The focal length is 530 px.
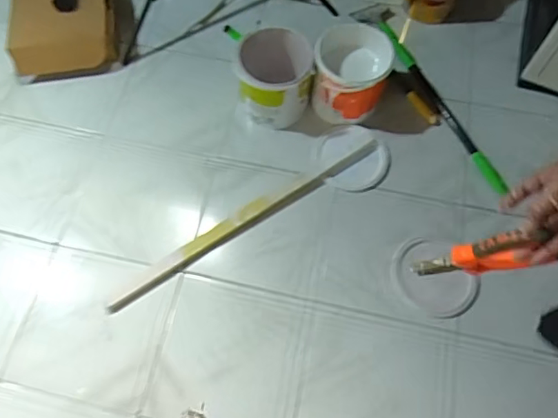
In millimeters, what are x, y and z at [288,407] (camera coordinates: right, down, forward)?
(18, 404, 1123)

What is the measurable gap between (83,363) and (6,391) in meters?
0.16

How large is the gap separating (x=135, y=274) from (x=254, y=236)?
0.945ft

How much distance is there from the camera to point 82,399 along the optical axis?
3.657 ft

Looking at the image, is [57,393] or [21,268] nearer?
[57,393]

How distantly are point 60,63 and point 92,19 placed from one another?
159 mm

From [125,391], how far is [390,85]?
100.9 centimetres

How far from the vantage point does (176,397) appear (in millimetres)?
1112

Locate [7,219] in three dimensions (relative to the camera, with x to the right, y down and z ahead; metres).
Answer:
(-0.678, 0.026, 1.304)

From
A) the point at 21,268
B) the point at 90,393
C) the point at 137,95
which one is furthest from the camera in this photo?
the point at 137,95

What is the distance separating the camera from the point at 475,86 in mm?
1519

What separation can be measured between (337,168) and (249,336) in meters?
0.47

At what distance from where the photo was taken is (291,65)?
1.36 m

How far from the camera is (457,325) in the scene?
3.942 feet

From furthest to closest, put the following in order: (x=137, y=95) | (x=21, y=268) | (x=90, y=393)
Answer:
(x=137, y=95), (x=21, y=268), (x=90, y=393)

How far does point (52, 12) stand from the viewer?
143.6 cm

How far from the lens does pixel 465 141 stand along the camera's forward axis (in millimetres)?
1413

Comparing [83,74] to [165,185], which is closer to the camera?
[165,185]

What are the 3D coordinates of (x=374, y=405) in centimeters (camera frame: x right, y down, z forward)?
(19.3, 40.1, 113.1)

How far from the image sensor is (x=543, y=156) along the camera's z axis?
1.46 metres

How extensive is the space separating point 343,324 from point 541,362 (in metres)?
0.42

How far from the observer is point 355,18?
5.261 ft
